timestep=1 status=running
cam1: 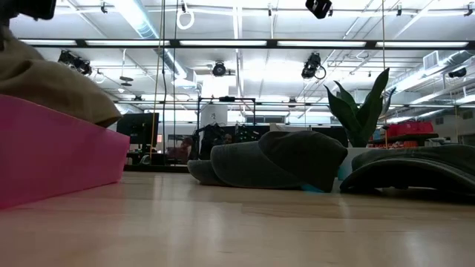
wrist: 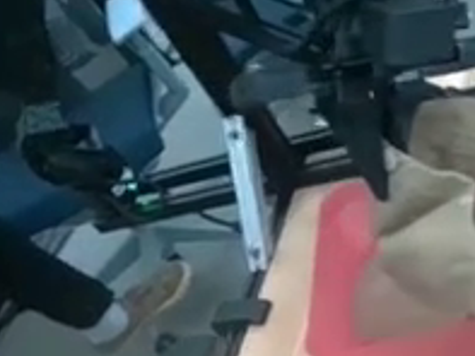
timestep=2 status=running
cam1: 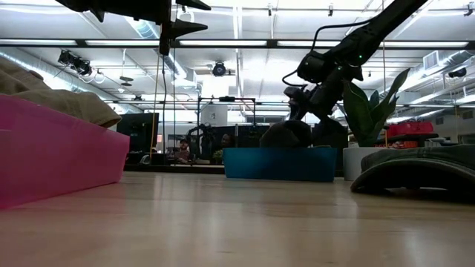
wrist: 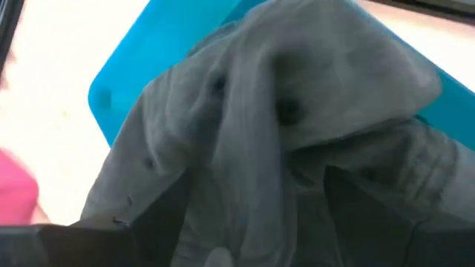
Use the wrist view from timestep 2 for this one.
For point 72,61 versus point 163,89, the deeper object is point 72,61.
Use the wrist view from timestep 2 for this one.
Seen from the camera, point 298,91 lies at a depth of 10.3 cm.
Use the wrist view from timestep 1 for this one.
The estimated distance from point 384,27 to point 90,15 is 164.0 cm.
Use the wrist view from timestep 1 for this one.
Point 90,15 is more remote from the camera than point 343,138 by 149.1 cm.
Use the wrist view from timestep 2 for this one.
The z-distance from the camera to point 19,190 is 34.2 cm.
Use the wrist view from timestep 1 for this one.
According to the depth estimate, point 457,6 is 45.9 cm from the camera.
